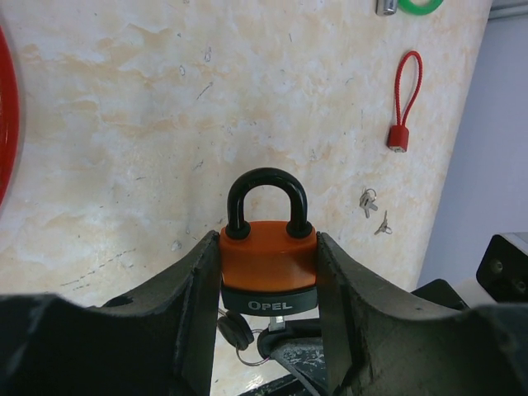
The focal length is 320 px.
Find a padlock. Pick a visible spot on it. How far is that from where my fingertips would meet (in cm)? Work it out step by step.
Where the fingertips would meet: pixel (270, 240), depth ≈ 14.9 cm
Padlock: pixel (268, 256), depth ≈ 12.7 cm
Forward = object depth - fingertip depth = 12.7 - 14.9 = -2.2 cm
Right of the fingertips ≈ -0.1 cm
Down from the fingertips ≈ 0.3 cm
Distance = √(forward² + right² + down²) = √((-2.2)² + (-0.1)² + 0.3²) = 2.2 cm
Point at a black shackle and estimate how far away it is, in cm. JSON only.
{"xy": [262, 176], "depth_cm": 12.1}
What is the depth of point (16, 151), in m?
0.167
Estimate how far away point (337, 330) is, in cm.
9.5
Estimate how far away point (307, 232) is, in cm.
13.3
